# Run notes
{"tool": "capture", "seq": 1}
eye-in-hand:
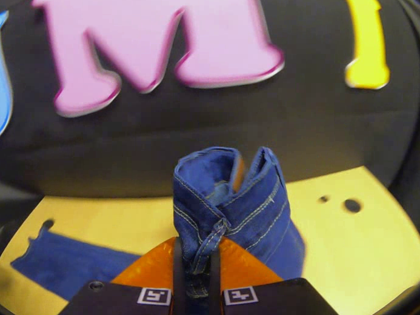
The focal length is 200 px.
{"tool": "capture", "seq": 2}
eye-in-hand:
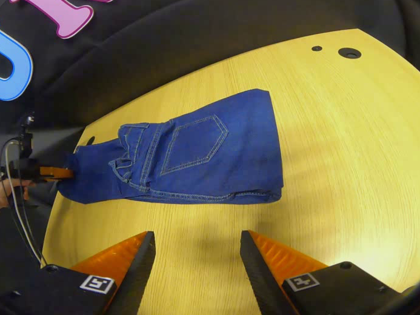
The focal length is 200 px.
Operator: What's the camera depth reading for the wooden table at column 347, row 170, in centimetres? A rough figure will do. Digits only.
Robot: 20
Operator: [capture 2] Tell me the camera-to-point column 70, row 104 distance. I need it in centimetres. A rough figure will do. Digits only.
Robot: 51
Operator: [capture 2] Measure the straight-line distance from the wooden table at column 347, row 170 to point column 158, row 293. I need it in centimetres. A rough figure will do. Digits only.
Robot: 32
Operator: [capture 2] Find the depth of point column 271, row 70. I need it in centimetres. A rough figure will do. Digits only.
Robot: 36
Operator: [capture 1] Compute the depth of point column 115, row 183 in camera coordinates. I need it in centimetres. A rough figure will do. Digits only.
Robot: 33
